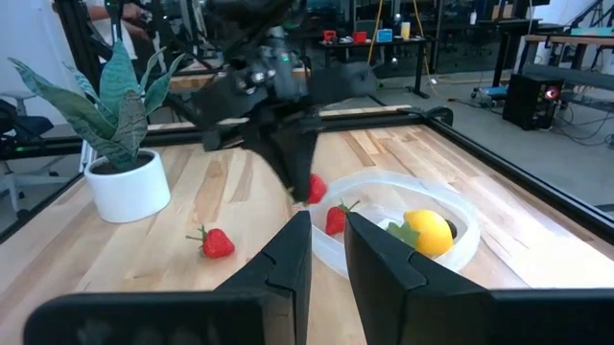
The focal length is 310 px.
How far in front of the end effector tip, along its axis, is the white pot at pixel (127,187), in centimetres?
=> 28.3
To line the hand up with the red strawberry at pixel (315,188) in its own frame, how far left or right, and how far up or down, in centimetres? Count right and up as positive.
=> (-0.2, -7.2)
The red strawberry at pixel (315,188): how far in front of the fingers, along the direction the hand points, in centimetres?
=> 19.8
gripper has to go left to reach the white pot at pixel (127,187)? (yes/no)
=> yes
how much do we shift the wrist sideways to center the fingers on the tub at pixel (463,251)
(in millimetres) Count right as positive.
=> 135
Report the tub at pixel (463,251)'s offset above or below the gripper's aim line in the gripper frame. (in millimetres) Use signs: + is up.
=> -114
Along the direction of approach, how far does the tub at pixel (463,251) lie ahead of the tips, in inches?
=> 5.8
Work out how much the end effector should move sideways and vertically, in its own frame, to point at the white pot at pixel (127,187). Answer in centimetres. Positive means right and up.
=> (-25.0, -10.9)
